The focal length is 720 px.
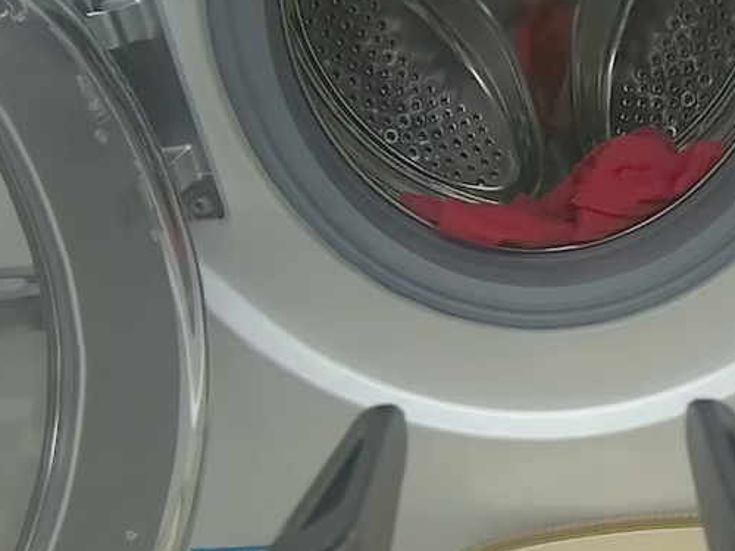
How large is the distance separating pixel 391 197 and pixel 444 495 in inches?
7.58

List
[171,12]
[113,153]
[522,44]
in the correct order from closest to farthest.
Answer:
1. [113,153]
2. [171,12]
3. [522,44]

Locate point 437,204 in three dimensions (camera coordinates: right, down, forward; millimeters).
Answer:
(42, -42, 451)

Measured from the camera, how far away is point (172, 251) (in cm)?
25.4

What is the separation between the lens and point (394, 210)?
1.423 feet

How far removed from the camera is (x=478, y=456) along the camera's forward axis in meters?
0.444

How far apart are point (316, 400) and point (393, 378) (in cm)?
4.6

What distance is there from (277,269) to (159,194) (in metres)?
0.177

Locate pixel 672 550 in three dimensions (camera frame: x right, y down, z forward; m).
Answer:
(0.196, 0.182, 0.441)

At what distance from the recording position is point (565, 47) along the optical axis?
613mm

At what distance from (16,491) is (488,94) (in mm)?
489

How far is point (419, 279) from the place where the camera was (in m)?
0.412

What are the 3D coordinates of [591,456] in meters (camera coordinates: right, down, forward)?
(0.136, 0.114, 0.431)

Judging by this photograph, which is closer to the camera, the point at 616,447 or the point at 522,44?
the point at 616,447

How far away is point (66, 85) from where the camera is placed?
0.232 meters

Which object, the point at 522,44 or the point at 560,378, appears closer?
the point at 560,378

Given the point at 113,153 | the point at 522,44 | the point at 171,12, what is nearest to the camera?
the point at 113,153

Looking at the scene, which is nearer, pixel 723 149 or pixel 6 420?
pixel 6 420

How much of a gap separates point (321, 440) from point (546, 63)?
14.97 inches

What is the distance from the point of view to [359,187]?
415 mm

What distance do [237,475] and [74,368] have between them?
21.5cm

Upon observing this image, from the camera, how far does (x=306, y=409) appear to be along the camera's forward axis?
0.444 metres

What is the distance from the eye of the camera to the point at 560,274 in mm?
403
